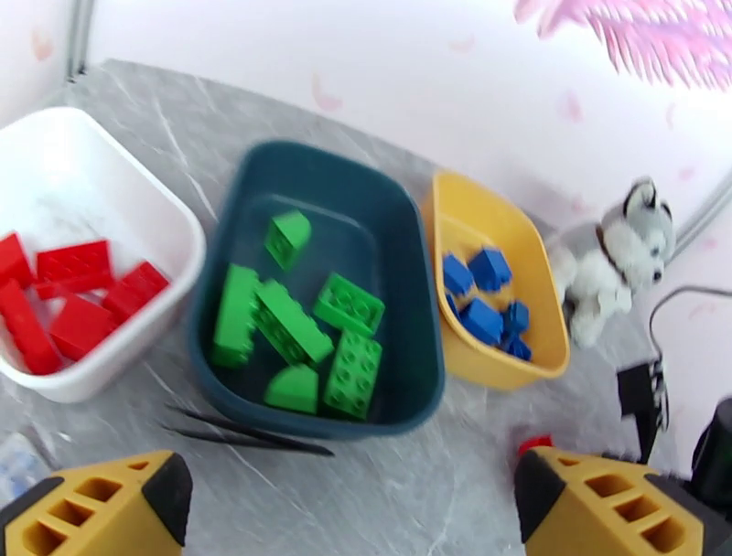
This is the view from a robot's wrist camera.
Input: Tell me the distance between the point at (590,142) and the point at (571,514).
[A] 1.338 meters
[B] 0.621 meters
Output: B
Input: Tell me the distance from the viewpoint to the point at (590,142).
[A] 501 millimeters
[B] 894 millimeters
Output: A
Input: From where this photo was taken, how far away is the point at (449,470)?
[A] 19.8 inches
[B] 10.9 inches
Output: B
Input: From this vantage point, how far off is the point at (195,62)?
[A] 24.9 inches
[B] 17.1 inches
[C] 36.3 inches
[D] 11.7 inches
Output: B
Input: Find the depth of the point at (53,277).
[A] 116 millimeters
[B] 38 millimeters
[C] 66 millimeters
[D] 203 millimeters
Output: D
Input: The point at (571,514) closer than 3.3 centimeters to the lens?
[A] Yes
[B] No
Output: B
